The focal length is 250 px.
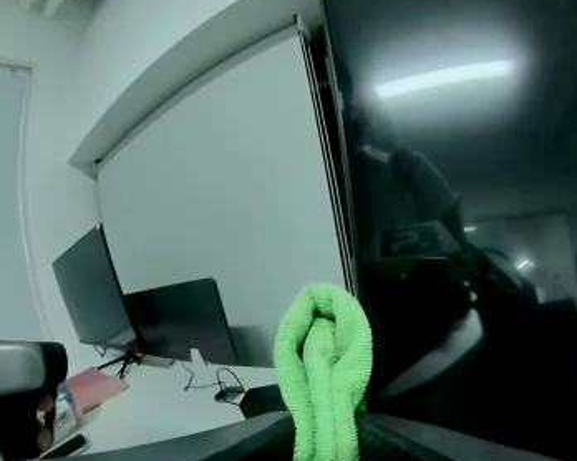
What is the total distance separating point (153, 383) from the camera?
611 millimetres

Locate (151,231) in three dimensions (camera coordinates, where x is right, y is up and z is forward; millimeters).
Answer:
(-586, 14, 1055)

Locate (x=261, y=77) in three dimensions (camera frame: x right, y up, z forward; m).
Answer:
(-0.096, 0.490, 0.787)

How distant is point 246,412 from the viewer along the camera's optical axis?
1.111 ft

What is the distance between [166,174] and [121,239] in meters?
0.466

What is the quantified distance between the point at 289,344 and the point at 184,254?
0.955m

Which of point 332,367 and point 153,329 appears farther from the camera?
point 153,329

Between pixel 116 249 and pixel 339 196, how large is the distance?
1.161 metres

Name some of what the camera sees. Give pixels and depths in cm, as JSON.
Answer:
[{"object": "cloth", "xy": [324, 363], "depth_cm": 8.4}]

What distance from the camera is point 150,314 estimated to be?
2.568ft

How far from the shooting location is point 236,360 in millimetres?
609

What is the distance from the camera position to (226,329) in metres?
0.610

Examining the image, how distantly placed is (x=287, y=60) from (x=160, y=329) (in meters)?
0.934

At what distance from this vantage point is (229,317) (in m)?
0.869

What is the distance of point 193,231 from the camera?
3.055ft

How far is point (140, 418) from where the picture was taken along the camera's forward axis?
1.437 feet

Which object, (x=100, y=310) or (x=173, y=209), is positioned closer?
(x=100, y=310)

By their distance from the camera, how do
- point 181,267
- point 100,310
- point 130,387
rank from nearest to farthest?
point 130,387 < point 100,310 < point 181,267
